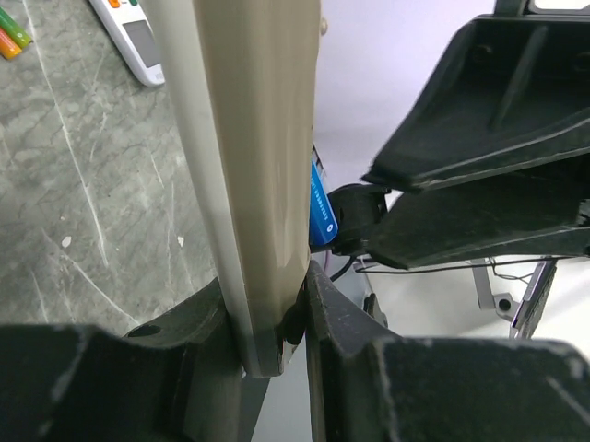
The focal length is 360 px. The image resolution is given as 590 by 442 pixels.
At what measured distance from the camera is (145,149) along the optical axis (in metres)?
0.311

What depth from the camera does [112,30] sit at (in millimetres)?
289

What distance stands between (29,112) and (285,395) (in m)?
0.378

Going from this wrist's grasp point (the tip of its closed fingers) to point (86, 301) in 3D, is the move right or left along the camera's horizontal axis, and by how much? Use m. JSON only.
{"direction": "left", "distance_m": 0.129}

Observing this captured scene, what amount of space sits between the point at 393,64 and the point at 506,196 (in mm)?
581

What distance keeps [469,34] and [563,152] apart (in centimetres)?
5.5

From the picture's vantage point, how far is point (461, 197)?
0.419 feet

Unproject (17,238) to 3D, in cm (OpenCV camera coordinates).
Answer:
(-15.8, 0.8, 20.3)

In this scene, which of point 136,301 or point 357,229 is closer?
point 136,301

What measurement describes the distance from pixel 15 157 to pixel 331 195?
1.070 ft

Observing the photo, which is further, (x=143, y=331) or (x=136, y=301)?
(x=136, y=301)

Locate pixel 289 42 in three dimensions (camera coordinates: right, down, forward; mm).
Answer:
(-1, -25, 50)

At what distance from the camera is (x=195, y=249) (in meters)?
0.344

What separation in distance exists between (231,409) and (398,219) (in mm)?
78

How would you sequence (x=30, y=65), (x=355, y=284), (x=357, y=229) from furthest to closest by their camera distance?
(x=355, y=284), (x=357, y=229), (x=30, y=65)

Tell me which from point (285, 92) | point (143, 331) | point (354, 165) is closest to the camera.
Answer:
point (285, 92)

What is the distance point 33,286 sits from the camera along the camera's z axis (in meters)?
0.205

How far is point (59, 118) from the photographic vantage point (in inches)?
9.58

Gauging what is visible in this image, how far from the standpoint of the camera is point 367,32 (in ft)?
2.009

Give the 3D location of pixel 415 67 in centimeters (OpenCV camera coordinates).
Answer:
(21.3, -27.3, 62.7)

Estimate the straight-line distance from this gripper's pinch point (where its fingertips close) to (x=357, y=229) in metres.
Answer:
0.299

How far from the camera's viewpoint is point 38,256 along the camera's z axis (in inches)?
8.32

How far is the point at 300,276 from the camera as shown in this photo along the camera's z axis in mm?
104

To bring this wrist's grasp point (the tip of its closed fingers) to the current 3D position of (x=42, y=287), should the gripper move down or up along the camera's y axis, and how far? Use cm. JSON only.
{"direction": "down", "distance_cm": 2.0}

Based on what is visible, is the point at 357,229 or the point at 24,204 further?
the point at 357,229

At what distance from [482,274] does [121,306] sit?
0.756m

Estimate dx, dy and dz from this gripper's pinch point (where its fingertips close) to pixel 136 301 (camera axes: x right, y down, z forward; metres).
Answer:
(-0.111, 0.041, 0.119)
